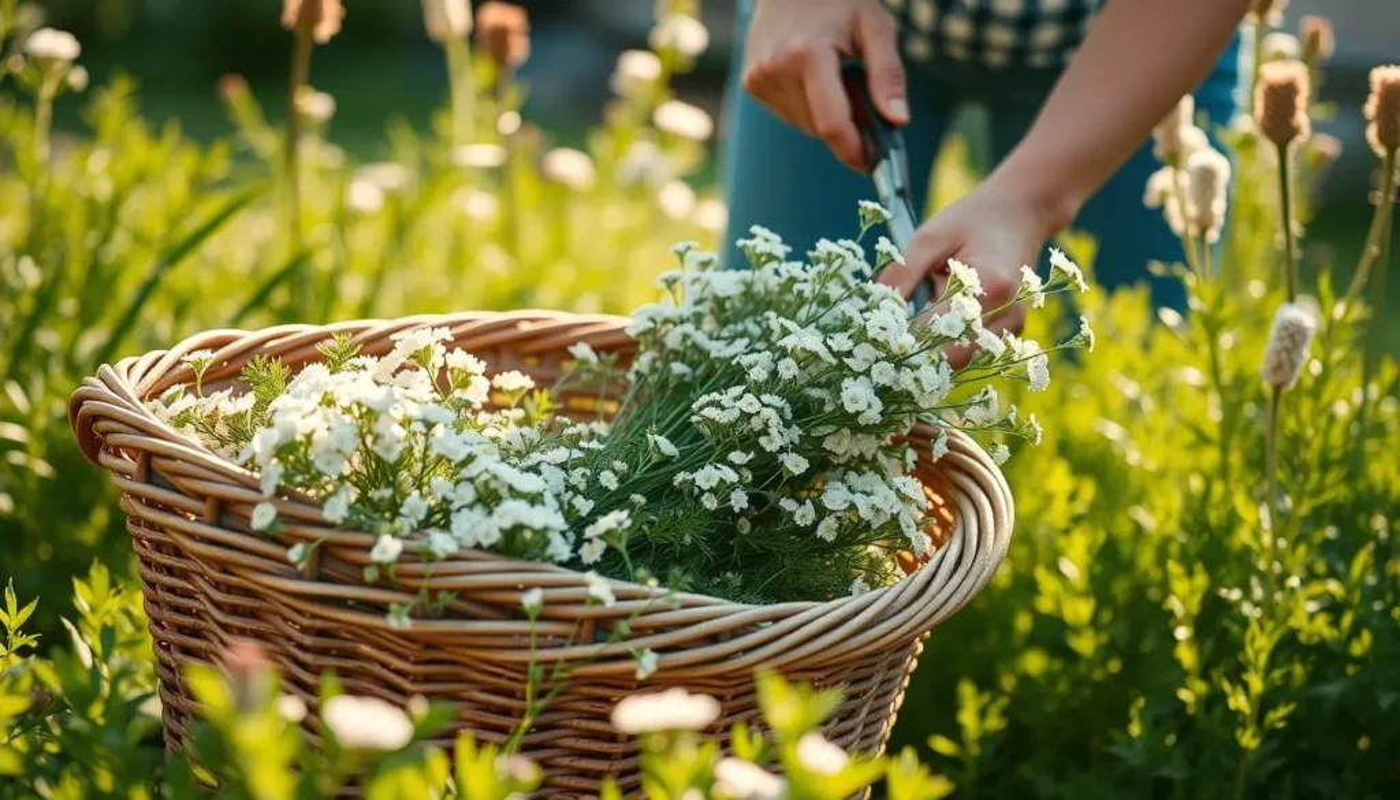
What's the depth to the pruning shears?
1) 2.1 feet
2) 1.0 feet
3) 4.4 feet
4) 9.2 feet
3
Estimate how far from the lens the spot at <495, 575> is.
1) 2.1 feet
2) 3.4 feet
2
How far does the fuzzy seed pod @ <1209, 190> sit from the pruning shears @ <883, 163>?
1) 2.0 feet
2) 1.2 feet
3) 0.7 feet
3
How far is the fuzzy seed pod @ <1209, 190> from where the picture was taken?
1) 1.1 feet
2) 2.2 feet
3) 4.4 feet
3
